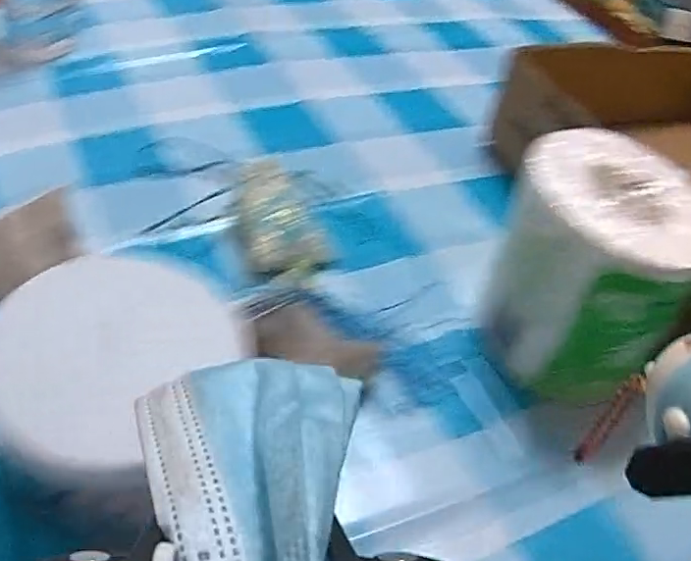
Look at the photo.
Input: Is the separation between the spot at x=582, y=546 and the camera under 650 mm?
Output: yes
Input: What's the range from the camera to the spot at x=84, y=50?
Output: about 528 mm
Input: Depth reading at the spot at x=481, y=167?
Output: about 486 mm
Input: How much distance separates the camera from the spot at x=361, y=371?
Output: about 319 mm
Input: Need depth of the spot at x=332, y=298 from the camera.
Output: about 373 mm
